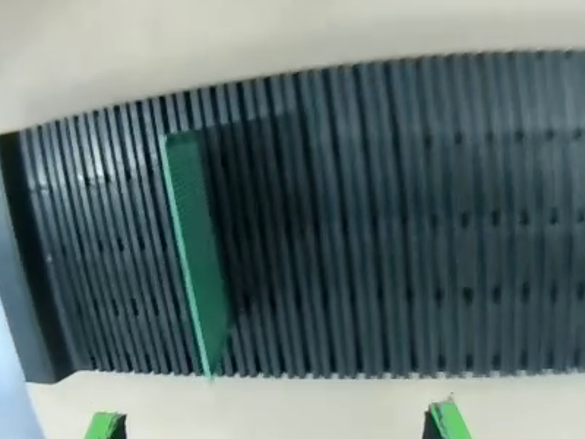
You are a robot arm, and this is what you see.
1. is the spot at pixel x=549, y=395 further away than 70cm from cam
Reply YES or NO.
NO
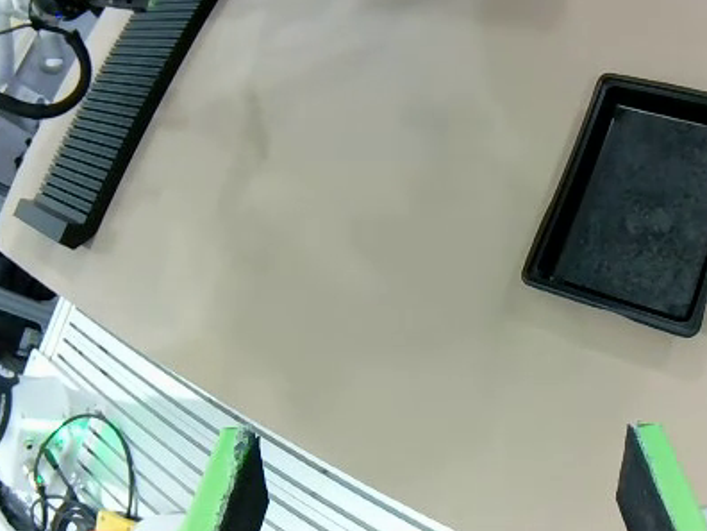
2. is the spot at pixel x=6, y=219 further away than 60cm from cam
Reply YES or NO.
YES
